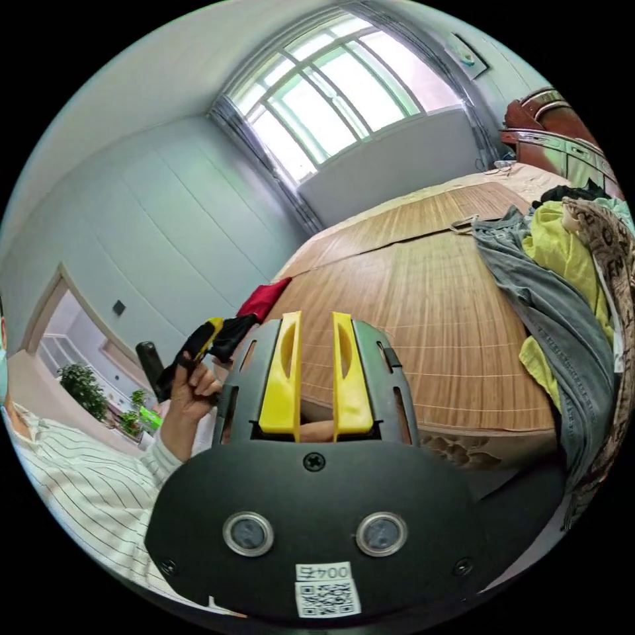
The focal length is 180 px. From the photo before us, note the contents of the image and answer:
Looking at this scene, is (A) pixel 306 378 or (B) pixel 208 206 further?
(B) pixel 208 206

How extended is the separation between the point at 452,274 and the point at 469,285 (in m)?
0.077

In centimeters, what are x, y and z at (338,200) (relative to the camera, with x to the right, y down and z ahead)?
(24.3, -162.3, 213.7)

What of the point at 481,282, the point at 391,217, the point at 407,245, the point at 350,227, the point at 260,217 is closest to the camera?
the point at 481,282

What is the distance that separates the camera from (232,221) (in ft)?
6.139

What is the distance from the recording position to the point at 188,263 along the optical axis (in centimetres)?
151.3

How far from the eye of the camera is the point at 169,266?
136.9cm

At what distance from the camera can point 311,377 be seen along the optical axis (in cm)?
51.4

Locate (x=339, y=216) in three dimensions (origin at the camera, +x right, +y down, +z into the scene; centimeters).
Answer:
(27.3, -147.9, 231.7)

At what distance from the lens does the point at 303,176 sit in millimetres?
2148

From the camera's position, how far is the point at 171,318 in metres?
1.394

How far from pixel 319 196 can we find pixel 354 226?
51.69 inches

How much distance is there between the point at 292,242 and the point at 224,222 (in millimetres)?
1014

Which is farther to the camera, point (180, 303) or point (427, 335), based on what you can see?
point (180, 303)

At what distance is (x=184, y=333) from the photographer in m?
1.480

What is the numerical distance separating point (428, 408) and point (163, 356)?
6.375 ft

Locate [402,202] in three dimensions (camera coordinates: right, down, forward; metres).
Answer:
(0.630, -0.918, 1.153)

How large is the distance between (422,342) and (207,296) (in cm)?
190.9

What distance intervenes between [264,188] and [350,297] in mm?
2557

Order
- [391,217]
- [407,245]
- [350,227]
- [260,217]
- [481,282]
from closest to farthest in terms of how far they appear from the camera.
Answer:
[481,282] → [407,245] → [391,217] → [350,227] → [260,217]

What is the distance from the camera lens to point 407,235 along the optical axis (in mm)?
765

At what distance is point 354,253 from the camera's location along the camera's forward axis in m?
0.955
